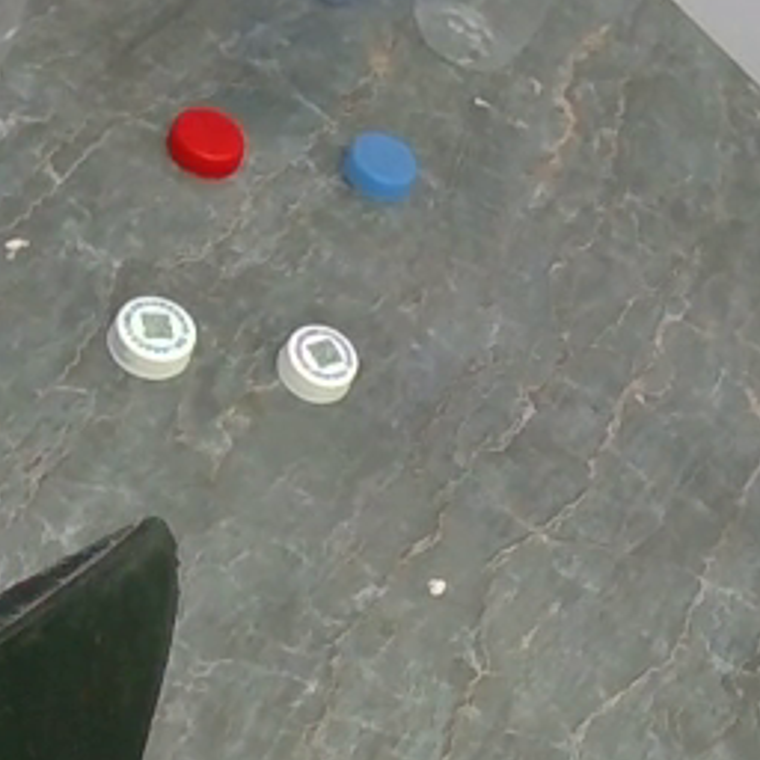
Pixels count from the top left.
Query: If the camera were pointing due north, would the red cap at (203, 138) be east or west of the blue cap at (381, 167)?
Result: west
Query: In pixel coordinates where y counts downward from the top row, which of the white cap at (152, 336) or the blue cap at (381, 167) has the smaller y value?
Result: the blue cap
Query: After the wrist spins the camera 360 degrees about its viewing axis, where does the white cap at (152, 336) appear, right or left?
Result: left
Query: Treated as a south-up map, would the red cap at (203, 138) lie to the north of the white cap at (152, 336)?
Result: no
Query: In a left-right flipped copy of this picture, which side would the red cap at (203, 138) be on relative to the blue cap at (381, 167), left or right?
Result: right
